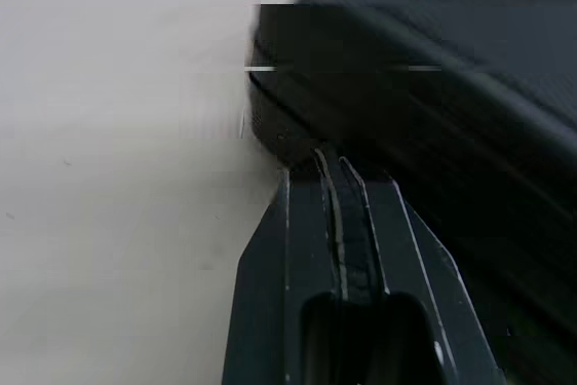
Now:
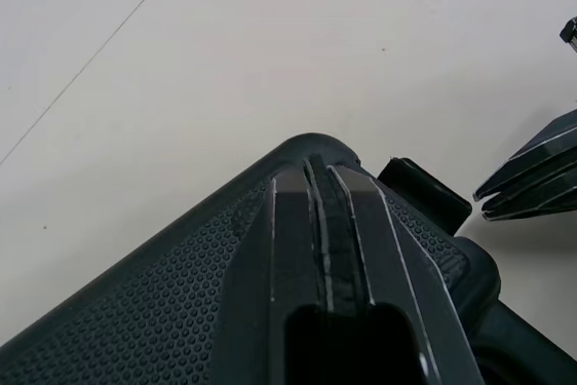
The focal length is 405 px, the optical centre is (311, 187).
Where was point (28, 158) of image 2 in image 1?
out of view
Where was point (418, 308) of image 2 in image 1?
on the gripper
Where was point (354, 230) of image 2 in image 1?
on the gripper
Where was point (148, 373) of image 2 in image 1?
moved
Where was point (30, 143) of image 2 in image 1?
out of view
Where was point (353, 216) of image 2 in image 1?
on the gripper
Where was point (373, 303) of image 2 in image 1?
on the gripper
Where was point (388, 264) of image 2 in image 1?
on the gripper
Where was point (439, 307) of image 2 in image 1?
on the gripper
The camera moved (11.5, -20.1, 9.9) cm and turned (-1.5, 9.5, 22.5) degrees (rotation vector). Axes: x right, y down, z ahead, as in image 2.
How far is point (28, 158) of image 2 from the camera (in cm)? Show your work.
In image 1: out of view, so can't triangulate
Depth by eye ≈ 19.9 cm
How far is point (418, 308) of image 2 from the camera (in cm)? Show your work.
In image 1: it moves with the camera, so can't triangulate
Depth by eye ≈ 5.7 cm
